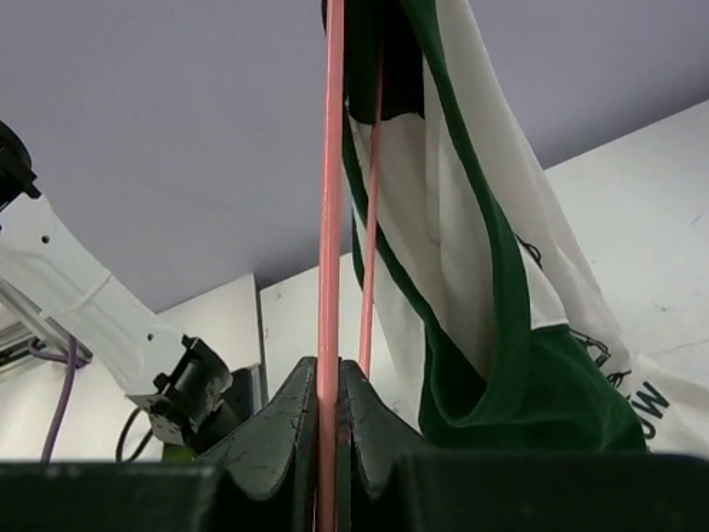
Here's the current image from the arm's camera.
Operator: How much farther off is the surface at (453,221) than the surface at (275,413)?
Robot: 149 mm
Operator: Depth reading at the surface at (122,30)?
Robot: 608 mm
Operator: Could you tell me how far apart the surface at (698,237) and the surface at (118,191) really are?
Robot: 674 mm
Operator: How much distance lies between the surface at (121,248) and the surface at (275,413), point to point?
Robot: 737 mm
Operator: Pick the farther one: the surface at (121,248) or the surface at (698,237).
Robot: the surface at (121,248)
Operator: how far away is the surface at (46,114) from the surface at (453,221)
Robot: 584 mm
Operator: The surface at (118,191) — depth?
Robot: 715 mm
